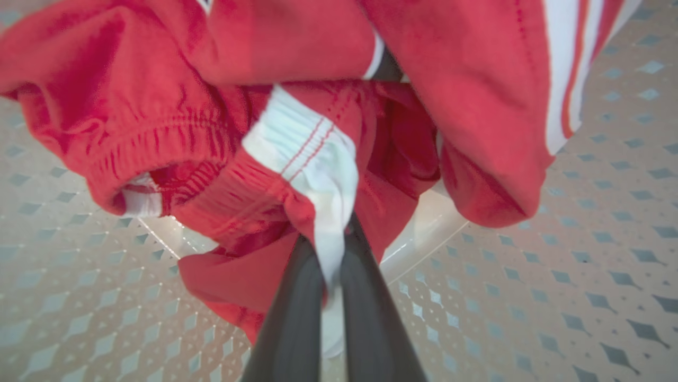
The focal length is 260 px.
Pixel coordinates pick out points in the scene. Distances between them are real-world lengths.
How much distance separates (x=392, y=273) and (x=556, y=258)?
0.084 meters

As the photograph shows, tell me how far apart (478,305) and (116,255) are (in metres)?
0.182

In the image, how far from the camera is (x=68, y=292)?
4.12 inches

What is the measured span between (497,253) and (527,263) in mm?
15

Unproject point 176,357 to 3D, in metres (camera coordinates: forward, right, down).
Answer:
(0.126, -0.081, 0.088)

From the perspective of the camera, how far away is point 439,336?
0.412 feet

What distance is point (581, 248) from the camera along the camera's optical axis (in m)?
0.107

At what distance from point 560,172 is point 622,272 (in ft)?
0.195

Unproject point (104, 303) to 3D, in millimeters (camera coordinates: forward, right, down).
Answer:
(114, -106, 55)

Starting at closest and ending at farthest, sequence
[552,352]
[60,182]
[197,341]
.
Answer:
[552,352], [60,182], [197,341]

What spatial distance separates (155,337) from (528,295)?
176mm

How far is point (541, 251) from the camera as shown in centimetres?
11.9

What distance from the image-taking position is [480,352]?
0.358ft

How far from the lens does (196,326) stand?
0.474ft

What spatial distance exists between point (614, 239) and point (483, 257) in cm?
5.4

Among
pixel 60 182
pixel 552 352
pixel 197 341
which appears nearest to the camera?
pixel 552 352

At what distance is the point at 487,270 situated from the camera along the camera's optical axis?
0.131 m

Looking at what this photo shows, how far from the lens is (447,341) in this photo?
0.122 meters

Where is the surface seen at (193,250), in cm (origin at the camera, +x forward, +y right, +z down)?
(16.4, -9.2, 4.3)

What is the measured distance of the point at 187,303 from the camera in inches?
5.81

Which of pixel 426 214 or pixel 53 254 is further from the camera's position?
pixel 426 214

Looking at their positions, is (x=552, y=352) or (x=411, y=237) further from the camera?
(x=411, y=237)

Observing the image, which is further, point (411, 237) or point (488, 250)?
point (411, 237)
